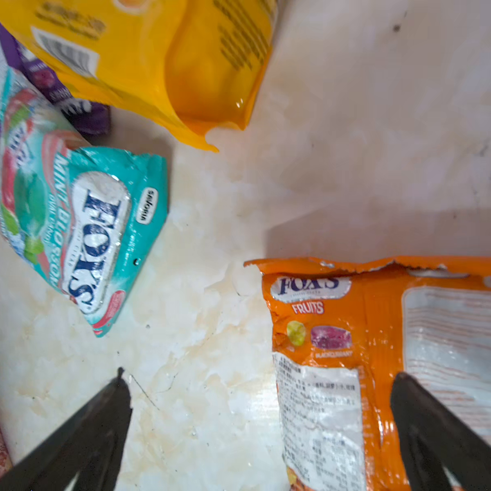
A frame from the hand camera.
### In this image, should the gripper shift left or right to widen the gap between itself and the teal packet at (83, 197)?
right

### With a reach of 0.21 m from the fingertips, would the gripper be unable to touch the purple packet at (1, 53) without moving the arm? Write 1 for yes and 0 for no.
1

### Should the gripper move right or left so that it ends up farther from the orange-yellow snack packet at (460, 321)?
left

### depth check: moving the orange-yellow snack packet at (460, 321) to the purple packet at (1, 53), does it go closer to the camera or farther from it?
farther

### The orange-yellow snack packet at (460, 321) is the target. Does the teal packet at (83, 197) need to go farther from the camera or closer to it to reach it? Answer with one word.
closer

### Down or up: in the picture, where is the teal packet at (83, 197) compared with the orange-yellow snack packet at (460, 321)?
up

